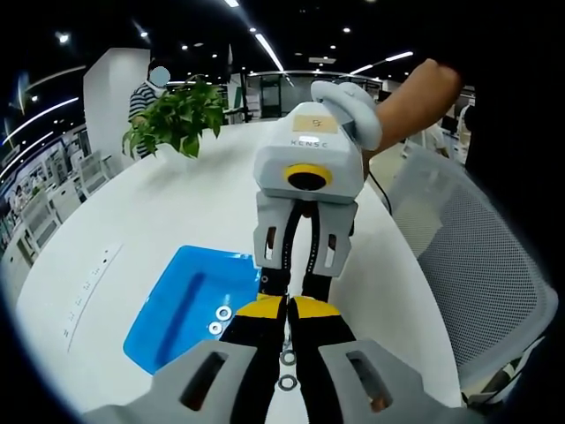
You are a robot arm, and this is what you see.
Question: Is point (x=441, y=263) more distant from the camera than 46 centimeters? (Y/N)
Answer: N.

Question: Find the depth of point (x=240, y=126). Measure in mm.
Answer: About 1521 millimeters.

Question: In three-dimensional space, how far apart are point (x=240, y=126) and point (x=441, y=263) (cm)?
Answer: About 169.6 centimeters.

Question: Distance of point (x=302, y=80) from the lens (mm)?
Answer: About 4918 millimeters.

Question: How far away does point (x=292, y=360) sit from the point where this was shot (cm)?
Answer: About 15.0 centimeters.

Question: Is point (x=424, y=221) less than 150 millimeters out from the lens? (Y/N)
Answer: N.

